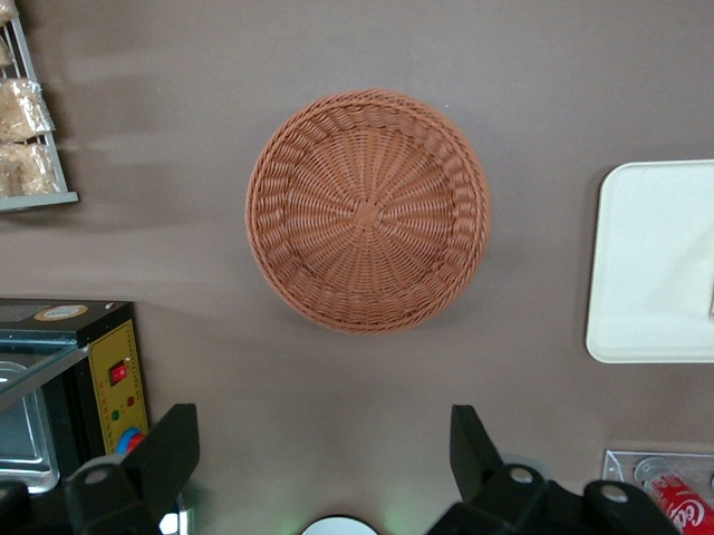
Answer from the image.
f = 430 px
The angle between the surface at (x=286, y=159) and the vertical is 33 degrees.
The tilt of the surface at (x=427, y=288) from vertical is 40 degrees.
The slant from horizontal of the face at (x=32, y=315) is 89 degrees.
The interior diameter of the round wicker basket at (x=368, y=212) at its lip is 0.275 m.
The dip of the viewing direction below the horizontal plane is 75 degrees.
